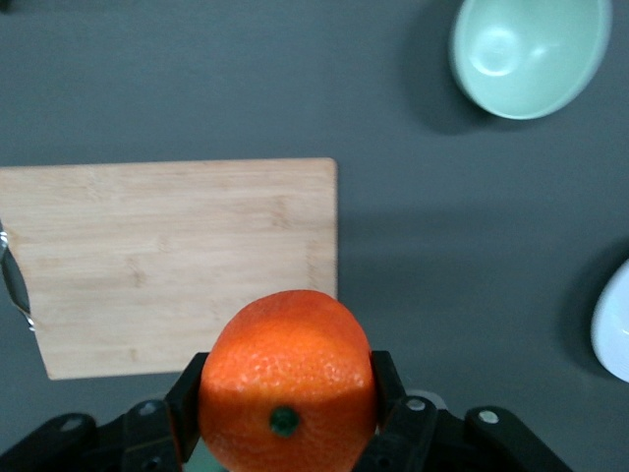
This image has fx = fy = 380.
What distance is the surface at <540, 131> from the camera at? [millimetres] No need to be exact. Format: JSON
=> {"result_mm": 409}
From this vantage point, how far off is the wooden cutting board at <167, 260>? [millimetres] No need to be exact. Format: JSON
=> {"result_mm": 399}
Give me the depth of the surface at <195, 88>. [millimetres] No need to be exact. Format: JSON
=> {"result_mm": 361}
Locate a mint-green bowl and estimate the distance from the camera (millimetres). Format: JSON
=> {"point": [527, 55], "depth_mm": 372}
